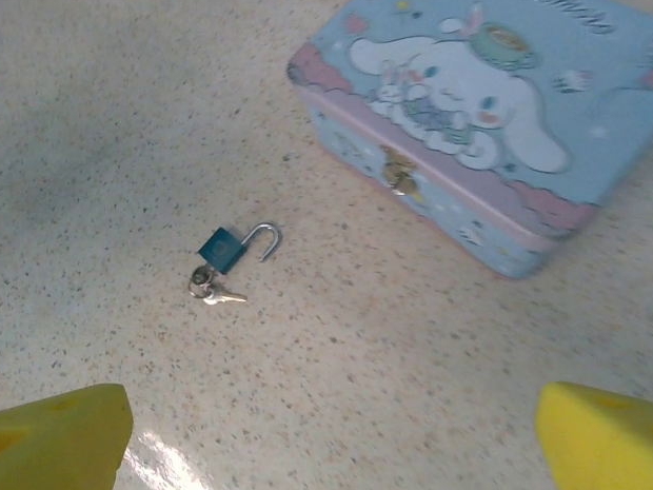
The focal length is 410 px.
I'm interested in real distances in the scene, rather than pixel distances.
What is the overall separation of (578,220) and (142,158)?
0.306 m

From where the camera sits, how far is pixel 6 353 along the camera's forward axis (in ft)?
0.960

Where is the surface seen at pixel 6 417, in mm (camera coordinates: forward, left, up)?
(74, 59, -32)

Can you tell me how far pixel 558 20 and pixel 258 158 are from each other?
20.2 centimetres

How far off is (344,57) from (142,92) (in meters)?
0.216

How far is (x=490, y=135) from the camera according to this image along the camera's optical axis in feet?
0.634

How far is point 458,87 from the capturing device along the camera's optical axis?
0.676 ft

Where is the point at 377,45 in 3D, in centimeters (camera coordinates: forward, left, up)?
(22.6, -2.8, 10.9)

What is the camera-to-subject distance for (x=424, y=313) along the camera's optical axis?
9.65 inches

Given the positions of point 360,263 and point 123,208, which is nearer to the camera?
point 360,263

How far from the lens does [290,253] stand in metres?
0.276

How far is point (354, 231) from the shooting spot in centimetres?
27.2

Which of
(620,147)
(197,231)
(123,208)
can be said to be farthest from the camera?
(123,208)

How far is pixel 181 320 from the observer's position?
27.5 cm

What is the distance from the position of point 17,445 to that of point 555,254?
10.12 inches

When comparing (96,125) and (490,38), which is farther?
(96,125)

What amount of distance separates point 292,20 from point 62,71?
22.7cm

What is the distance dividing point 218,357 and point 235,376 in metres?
0.017

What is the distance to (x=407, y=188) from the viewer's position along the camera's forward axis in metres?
0.236

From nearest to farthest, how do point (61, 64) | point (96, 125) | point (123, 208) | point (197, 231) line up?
1. point (197, 231)
2. point (123, 208)
3. point (96, 125)
4. point (61, 64)

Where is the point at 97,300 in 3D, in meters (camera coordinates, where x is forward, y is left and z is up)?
(0.293, 0.165, -0.040)

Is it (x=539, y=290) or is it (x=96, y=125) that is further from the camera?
(x=96, y=125)

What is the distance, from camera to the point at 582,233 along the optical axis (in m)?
0.243
